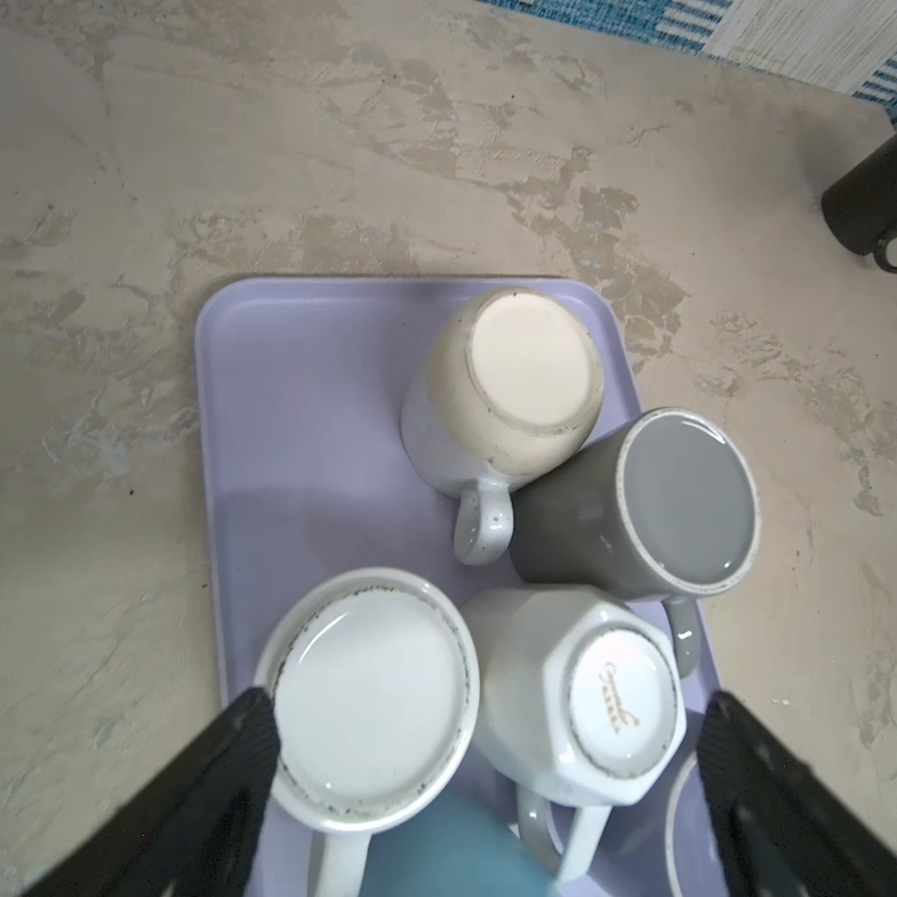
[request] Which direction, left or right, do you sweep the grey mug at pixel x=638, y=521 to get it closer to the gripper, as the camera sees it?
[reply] Left
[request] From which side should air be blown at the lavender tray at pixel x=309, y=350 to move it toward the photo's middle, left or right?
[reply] Left
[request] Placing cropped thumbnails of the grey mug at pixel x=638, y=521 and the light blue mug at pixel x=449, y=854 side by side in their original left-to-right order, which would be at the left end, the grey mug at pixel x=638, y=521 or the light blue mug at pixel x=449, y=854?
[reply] The light blue mug
